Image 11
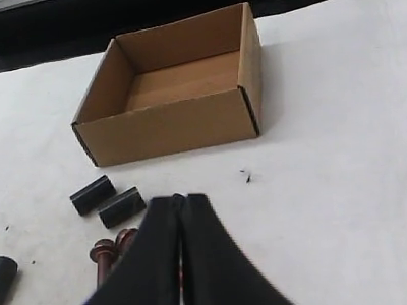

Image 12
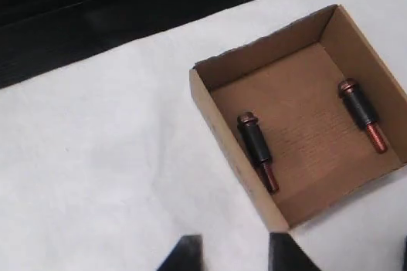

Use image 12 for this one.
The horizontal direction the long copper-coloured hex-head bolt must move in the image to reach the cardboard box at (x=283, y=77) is left.
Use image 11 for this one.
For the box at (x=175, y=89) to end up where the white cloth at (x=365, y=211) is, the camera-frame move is 11.0 centimeters to the right, 7.3 centimeters down and 17.9 centimeters back.
